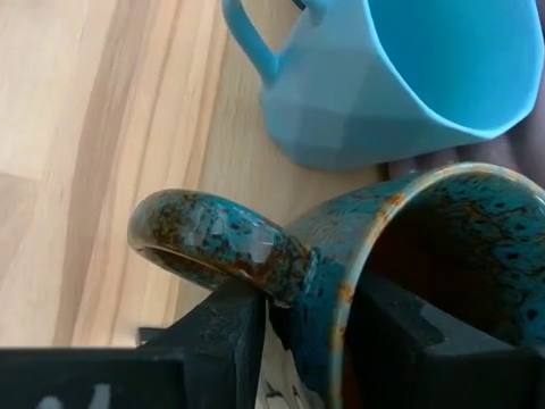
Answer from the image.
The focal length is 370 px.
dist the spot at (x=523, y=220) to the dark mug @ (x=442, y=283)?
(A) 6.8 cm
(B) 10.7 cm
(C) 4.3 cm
(C) 4.3 cm
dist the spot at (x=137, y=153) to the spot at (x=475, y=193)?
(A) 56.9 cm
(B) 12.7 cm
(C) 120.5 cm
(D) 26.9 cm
(D) 26.9 cm
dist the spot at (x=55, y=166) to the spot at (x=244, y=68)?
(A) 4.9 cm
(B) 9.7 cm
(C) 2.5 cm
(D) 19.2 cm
(D) 19.2 cm
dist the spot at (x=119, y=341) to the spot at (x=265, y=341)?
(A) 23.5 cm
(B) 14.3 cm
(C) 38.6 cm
(A) 23.5 cm
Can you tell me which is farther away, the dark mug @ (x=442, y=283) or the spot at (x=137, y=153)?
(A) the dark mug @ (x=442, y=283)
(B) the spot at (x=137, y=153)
(B) the spot at (x=137, y=153)
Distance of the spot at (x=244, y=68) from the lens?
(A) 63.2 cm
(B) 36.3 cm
(B) 36.3 cm
